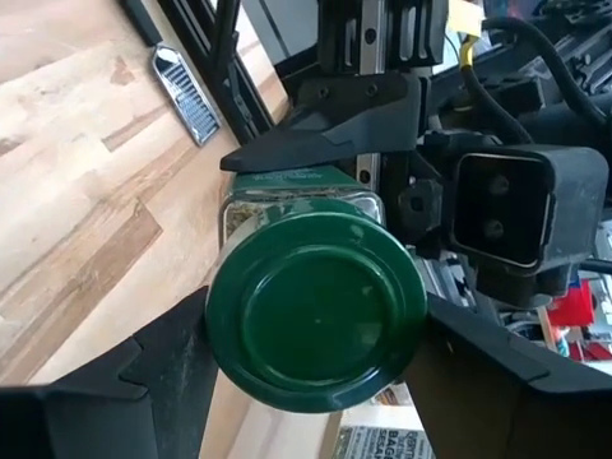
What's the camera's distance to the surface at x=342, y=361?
0.085 m
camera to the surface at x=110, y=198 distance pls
0.362 m
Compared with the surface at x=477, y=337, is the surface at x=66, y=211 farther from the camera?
yes
